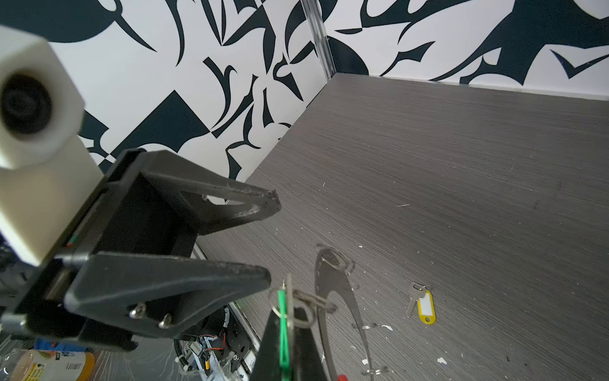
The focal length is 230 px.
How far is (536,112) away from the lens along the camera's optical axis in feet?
1.580

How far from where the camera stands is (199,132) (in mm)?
618

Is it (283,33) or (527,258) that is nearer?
(527,258)

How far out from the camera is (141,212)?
0.126 meters

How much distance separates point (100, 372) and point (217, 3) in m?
0.907

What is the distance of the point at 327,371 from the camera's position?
15.49 inches

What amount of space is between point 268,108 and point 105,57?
1.393 feet

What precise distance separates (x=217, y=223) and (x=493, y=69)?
68.2 cm

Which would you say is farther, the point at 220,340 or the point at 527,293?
the point at 220,340

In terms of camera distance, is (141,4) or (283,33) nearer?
(141,4)

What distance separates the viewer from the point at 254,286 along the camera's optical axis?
113 millimetres

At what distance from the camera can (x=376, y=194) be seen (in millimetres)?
510

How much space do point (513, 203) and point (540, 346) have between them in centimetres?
19.8

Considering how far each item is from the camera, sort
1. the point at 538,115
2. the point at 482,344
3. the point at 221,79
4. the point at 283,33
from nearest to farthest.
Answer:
the point at 482,344, the point at 538,115, the point at 221,79, the point at 283,33

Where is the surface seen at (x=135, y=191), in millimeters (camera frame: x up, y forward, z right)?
(0, 125, -100)

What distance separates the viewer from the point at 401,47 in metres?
0.639

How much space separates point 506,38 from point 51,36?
0.874m

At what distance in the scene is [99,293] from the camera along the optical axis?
0.088 meters

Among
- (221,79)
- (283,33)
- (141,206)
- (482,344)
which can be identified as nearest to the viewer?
(141,206)

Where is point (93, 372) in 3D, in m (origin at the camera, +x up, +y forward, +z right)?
(-0.437, 0.530, -0.541)

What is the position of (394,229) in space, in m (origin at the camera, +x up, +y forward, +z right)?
(-0.073, 0.458, 0.173)

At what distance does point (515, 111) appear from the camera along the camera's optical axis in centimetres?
49.8

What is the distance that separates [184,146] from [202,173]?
1.806ft
